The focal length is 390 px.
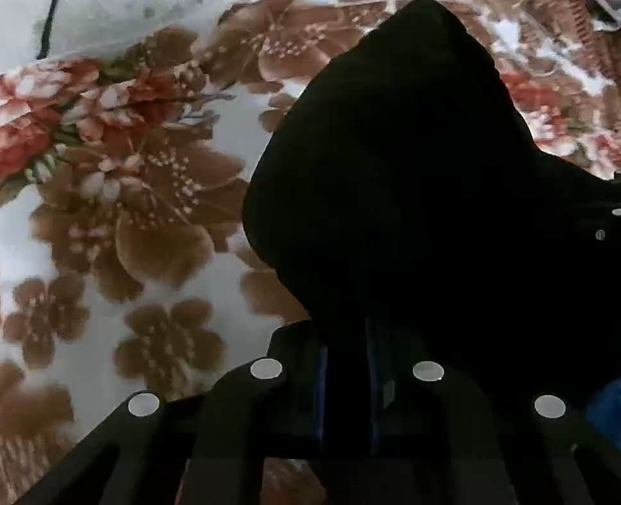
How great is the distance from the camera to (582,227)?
153 mm

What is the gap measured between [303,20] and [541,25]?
495mm

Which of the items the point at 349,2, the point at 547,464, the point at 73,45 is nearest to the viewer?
the point at 547,464

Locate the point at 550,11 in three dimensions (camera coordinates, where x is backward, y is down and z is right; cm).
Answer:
(-57.3, -47.6, 48.3)

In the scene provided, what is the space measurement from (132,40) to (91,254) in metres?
0.267

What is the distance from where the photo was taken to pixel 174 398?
25.1cm

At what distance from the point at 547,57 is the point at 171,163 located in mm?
642

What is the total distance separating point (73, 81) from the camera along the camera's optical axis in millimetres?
347

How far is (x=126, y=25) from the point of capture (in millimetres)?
378

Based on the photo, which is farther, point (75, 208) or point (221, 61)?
point (221, 61)

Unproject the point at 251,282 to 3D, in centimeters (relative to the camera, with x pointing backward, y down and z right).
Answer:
(-31.4, 2.5, -4.8)

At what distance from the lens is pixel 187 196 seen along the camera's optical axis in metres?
0.340

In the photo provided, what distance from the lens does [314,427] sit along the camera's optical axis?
0.072 m

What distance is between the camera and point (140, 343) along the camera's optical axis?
270mm

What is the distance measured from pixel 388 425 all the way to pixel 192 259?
271 mm

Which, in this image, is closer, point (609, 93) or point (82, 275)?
point (82, 275)

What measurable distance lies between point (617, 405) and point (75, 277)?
46.4cm

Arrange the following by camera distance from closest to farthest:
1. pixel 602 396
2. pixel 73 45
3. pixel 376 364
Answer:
pixel 376 364 < pixel 602 396 < pixel 73 45

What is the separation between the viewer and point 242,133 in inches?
14.93

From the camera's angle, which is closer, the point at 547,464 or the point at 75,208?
the point at 547,464

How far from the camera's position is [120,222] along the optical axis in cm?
31.2

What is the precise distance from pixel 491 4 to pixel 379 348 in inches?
26.23

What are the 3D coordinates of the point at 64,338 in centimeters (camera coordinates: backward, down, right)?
(-26.0, 7.2, -19.2)
